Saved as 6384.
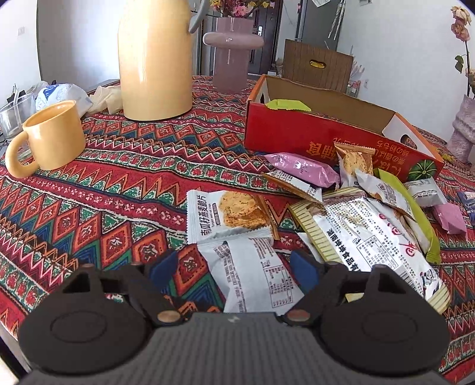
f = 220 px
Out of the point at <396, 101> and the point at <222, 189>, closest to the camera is the point at <222, 189>.
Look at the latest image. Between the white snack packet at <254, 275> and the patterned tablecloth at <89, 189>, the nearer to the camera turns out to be the white snack packet.
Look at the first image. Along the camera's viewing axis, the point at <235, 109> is 41.6 cm out.
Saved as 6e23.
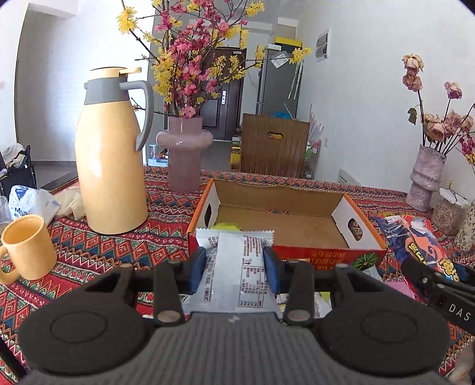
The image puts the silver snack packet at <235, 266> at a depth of 11.8 cm.
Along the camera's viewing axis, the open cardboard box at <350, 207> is 45.3 cm out.
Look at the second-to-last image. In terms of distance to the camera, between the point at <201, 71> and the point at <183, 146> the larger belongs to the point at <201, 71>.
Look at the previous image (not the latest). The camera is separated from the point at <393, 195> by 17.5 cm.
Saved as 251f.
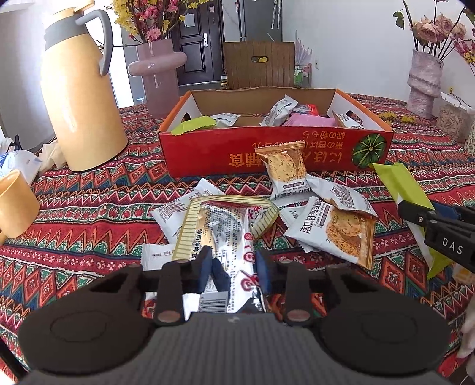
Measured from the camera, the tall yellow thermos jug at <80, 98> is 27.1 cm away.
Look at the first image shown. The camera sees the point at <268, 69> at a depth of 372.6 cm.
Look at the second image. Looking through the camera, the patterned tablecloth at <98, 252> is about 33.4 cm away.
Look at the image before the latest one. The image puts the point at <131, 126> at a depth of 34.1 cm.
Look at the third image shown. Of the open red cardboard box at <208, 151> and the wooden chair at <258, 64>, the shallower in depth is the open red cardboard box.
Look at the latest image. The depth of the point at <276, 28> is 228.2 cm.
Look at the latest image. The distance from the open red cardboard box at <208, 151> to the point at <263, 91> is 24.2 cm.
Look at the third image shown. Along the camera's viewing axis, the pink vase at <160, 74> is 44.5 cm out.
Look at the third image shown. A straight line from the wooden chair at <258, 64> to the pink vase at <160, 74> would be 80.8 cm long.
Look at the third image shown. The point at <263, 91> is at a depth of 42.3 cm.
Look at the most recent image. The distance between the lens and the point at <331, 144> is 26.2 cm.
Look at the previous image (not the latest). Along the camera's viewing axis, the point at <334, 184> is 76.5 cm out.
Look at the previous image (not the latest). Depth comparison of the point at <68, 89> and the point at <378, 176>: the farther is the point at <68, 89>.
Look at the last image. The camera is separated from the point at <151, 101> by 48.8 cm.
